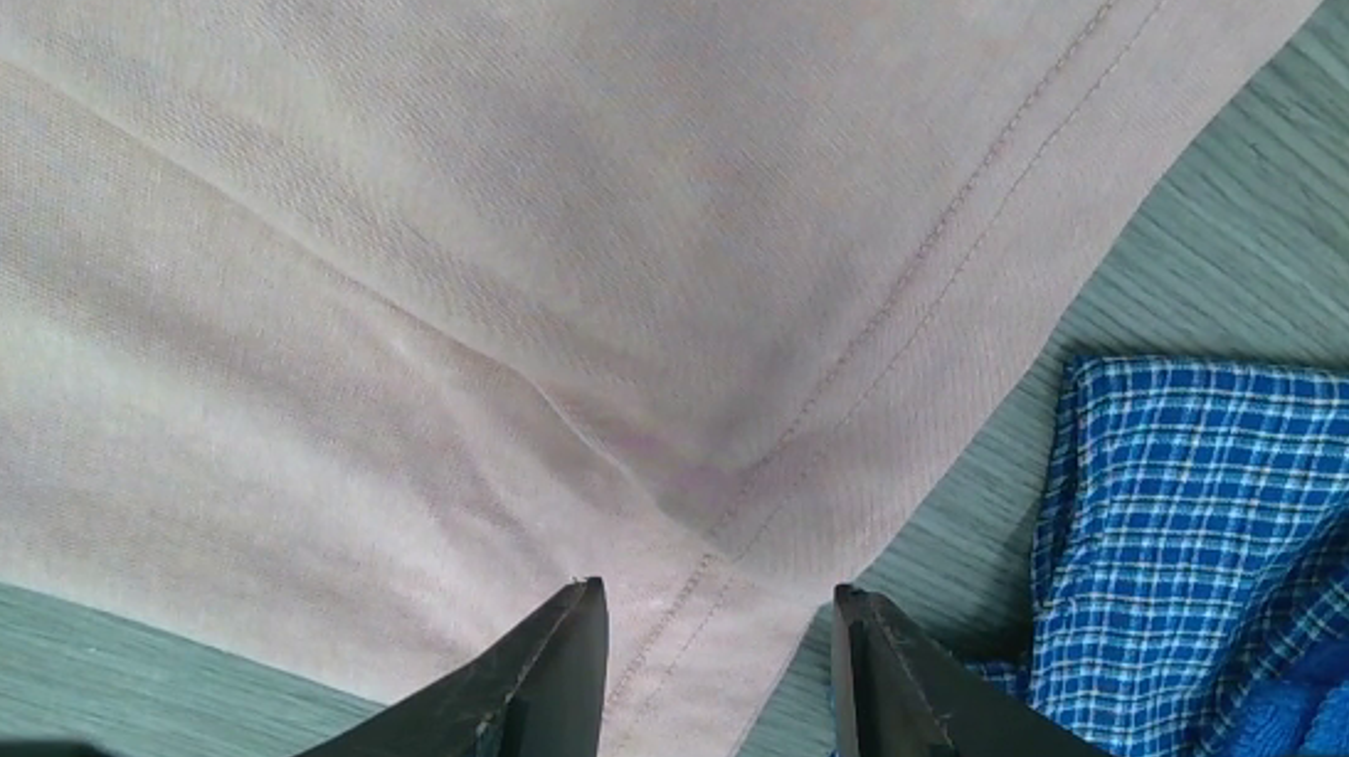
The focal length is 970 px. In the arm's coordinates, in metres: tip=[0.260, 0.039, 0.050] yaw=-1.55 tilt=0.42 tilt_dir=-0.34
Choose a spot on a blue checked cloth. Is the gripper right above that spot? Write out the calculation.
Blue checked cloth: pixel (1244, 516)
Where the gripper would land: (706, 541)
Error right in the image ≈ 0.109 m
Error up in the image ≈ -0.007 m (as if seen from straight overhead; perspective puts the point's pixel above the landing spot)
Image right, in the arm's axes = (cos(yaw), sin(yaw)) = (cos(-1.55), sin(-1.55)) = (0.021, -1.000)
Image up, in the arm's axes = (-sin(yaw), cos(yaw)) = (1.000, 0.021)
Move = error right · image right + error up · image up = 0.109 · (0.021, -1.000) + (-0.007) · (1.000, 0.021) = (-0.005, -0.109) m
New position = tip + move = (0.260, 0.039) + (-0.005, -0.109) = (0.255, -0.070) m
Length of the move = √((-0.005)² + (-0.109)²) = 0.109 m
Lined up (within 0.02 m)? 0.109 ≥ 0.02, so no
